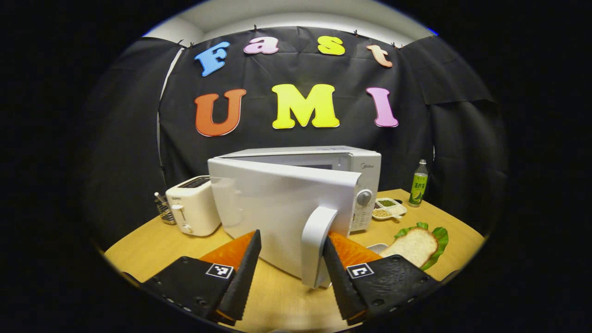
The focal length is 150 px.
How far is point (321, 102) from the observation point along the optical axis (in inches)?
26.76

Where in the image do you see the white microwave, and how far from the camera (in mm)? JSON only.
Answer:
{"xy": [296, 185], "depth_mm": 145}

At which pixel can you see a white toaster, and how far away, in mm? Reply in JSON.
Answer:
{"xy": [192, 210], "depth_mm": 298}

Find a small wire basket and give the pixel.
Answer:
[164,210]

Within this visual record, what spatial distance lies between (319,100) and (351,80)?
259 mm

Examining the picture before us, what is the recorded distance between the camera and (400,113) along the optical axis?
66.3cm

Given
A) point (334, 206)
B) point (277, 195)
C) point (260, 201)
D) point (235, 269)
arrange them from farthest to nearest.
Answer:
point (260, 201), point (277, 195), point (334, 206), point (235, 269)

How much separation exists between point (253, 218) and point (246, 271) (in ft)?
0.44

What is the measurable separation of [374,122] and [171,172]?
1182 millimetres

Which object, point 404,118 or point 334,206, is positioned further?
point 404,118

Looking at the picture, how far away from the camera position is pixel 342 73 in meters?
0.65

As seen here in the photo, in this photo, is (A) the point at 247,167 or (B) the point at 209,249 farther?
(B) the point at 209,249

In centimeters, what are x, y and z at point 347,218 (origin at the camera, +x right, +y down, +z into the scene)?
(4.8, 5.1, 12.2)

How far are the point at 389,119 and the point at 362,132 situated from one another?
217 mm

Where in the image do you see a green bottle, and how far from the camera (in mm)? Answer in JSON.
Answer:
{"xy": [418, 188], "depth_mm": 388}

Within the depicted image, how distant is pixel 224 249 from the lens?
9.1 centimetres

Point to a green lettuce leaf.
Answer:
[441, 237]

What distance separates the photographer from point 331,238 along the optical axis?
11.5 cm

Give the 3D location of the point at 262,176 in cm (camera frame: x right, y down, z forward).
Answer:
(-3.8, 1.0, 17.0)

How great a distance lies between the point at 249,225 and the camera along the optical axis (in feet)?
0.72

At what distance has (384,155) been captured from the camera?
702 mm

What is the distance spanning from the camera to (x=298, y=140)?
70.4cm
